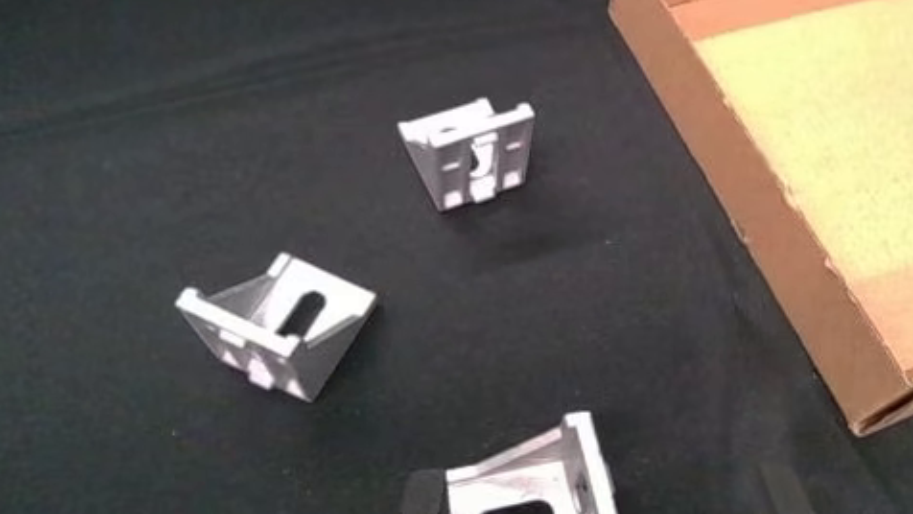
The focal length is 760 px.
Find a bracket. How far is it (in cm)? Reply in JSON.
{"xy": [263, 336], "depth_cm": 19.6}
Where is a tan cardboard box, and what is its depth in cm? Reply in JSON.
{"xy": [906, 77], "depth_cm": 32.5}
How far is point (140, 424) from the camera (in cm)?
22.1
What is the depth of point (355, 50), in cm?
30.2
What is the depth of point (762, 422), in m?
0.242
